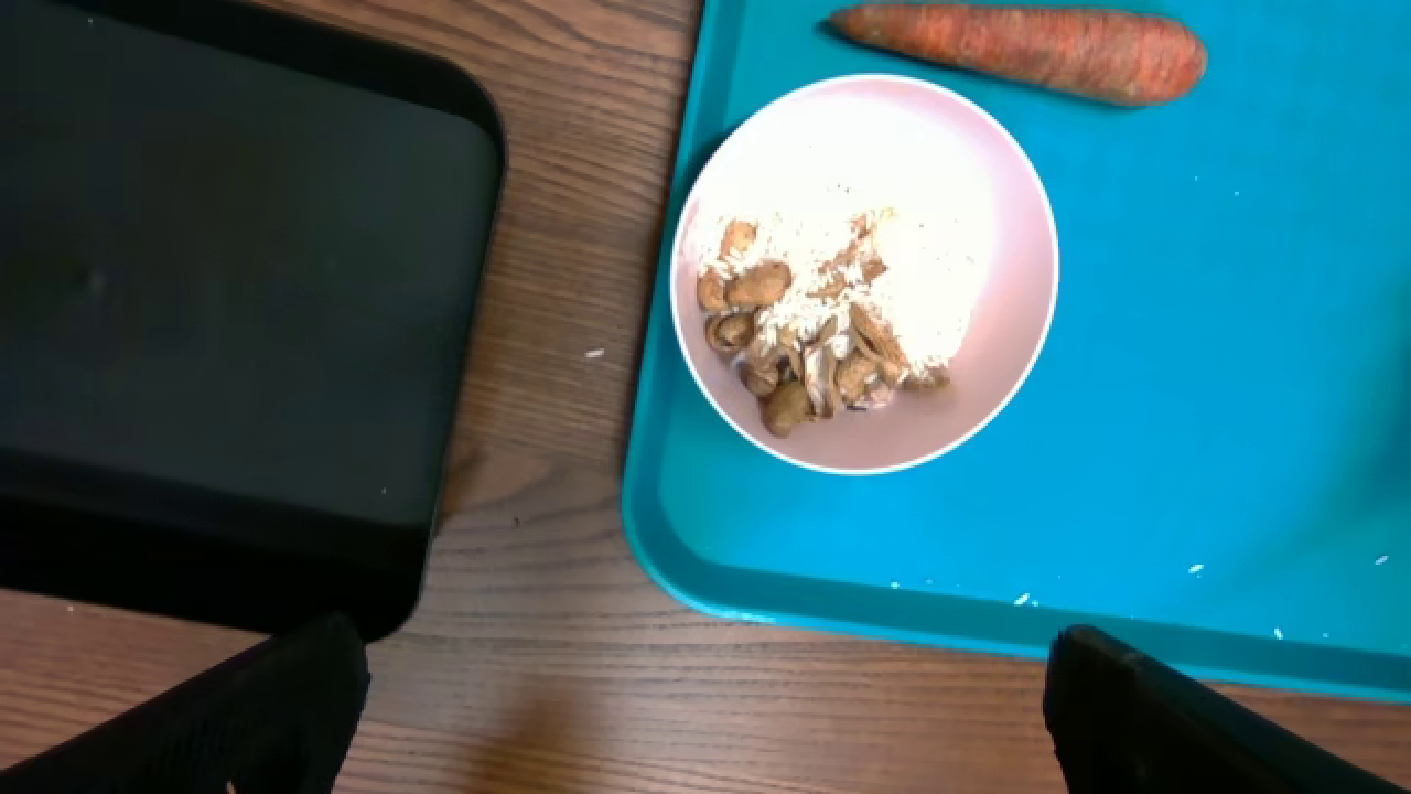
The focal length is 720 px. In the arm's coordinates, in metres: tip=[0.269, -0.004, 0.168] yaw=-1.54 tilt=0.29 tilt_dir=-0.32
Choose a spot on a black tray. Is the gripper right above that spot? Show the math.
Black tray: pixel (199, 309)
Spot straight below the gripper: (658, 409)
Error right in the picture ≈ -0.157 m
Error up in the picture ≈ 0.036 m
Picture right, in the arm's axes = (cos(yaw), sin(yaw)) = (cos(-1.54), sin(-1.54)) = (0.031, -1.000)
Picture up, in the arm's axes = (-sin(yaw), cos(yaw)) = (1.000, 0.031)
Move = error right × picture right + error up × picture up = -0.157 × (0.031, -1.000) + 0.036 × (1.000, 0.031) = (0.031, 0.158) m
Target = tip + move = (0.269, -0.004) + (0.031, 0.158) = (0.300, 0.154) m
Distance to move = √(0.031² + 0.158²) = 0.161 m
Lined up (within 0.02 m)? 0.161 ≥ 0.02, so no
